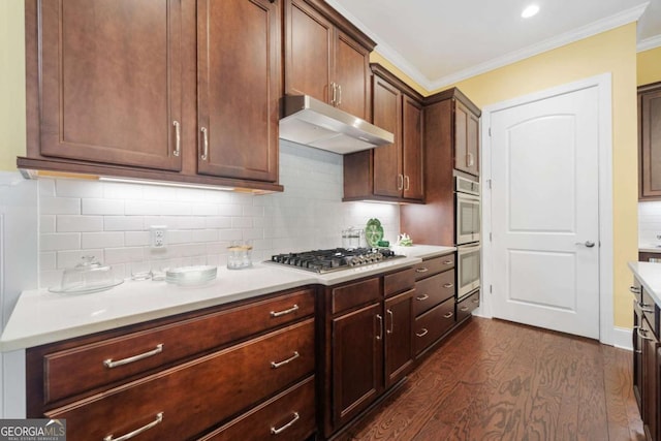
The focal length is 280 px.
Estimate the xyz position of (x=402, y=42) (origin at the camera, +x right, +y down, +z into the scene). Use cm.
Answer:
(78, -194, 305)

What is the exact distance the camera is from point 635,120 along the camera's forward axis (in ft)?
8.38

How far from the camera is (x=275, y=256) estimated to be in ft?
6.46

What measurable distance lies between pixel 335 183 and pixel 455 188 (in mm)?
1350

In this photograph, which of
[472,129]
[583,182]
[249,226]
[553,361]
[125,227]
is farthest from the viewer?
[472,129]

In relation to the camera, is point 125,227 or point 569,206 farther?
point 569,206

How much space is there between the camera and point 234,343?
115 centimetres

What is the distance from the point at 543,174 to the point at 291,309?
10.4ft

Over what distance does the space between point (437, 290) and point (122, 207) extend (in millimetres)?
2459

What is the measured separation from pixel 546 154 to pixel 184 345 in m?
3.70

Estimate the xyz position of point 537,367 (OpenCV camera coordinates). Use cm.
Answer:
(168, 119, 227)

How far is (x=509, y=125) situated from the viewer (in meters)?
3.27

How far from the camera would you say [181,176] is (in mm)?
1321

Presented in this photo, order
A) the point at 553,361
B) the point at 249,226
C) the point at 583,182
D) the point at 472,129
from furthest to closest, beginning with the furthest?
1. the point at 472,129
2. the point at 583,182
3. the point at 553,361
4. the point at 249,226

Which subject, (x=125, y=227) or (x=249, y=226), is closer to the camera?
(x=125, y=227)

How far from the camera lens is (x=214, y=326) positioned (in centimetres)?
108

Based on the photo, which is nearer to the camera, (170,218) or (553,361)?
(170,218)

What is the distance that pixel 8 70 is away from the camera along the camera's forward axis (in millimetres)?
1134

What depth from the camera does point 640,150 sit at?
2.98m

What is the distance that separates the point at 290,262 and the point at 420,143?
215cm

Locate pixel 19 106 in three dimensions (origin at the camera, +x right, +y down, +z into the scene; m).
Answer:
(-1.28, -0.47, 1.15)

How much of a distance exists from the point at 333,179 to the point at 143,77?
1599mm

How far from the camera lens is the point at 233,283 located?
1327mm
